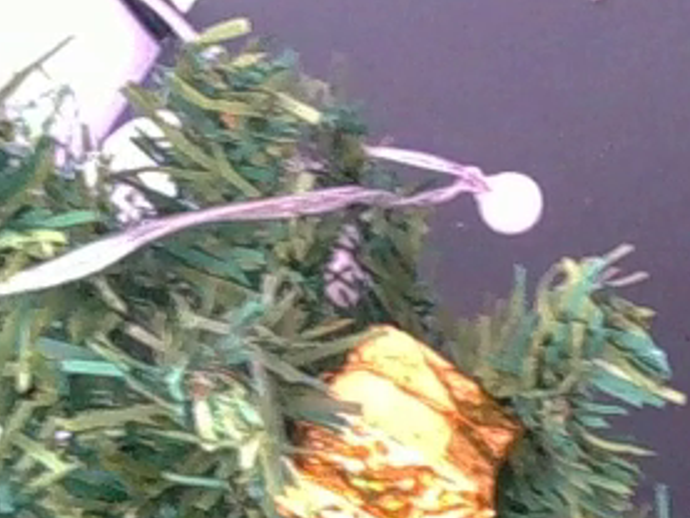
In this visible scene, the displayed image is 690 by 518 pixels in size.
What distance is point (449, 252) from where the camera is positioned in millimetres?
609

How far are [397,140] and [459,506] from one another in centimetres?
55.6

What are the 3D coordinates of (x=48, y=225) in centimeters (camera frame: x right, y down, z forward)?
(-4.0, -0.4, 14.2)

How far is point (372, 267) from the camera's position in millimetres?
214

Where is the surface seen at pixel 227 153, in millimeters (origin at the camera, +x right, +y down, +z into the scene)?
(-17, -16, 156)

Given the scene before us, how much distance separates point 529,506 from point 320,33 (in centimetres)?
69.3

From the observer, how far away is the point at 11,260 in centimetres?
14.2

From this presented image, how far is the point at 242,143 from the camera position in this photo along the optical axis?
0.155m

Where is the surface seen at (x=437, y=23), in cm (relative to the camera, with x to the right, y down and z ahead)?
(7.2, -17.9, 76.4)

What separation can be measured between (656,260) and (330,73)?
35.9 centimetres

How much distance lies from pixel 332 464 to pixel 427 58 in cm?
61.3

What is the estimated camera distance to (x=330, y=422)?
161mm

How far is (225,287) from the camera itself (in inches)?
6.62

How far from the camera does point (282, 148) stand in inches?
6.27

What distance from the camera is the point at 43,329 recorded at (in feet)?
0.480

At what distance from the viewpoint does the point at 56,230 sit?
0.465 ft
